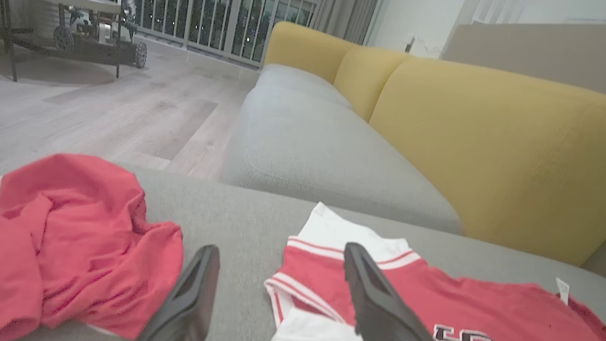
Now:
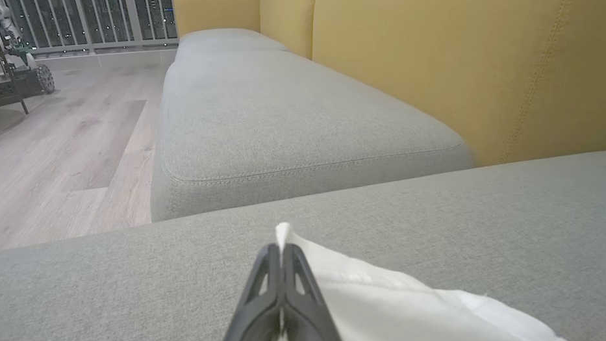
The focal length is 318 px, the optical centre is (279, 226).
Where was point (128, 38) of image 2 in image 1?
[219, 47]
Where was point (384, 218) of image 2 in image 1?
[384, 230]
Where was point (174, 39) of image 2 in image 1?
[257, 63]
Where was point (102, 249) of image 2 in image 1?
[219, 186]
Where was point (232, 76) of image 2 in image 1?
[306, 114]
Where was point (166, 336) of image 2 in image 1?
[259, 232]
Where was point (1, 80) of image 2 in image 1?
[105, 42]
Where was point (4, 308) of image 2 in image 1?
[170, 193]
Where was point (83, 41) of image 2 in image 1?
[180, 35]
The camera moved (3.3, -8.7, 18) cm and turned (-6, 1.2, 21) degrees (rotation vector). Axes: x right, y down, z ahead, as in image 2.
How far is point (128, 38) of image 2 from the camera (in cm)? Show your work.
Same point in image 1: (219, 47)
Lens distortion: small
With the camera's turn undone = (219, 47) rotated by (6, -1.2, -21) degrees = (137, 38)
Parallax in x = 137 − 128 = 9 px, too small to triangulate
Depth ≈ 323.6 cm
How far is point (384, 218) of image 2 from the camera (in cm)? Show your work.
Same point in image 1: (384, 230)
Lens distortion: small
With the camera's turn undone = (384, 230) rotated by (6, -1.2, -21) degrees = (366, 161)
Parallax in y = 161 − 218 = -57 px
Pixels from centre = 161 − 226 = -65 px
Depth = (focal length × move down − pixels from centre × move ahead) ÷ parallax = (318 × (-8.7) − (-65) × 18) ÷ (-57) = (-2766.6 − (-1170)) ÷ (-57) = -1596.6 ÷ (-57) = 28.0 cm
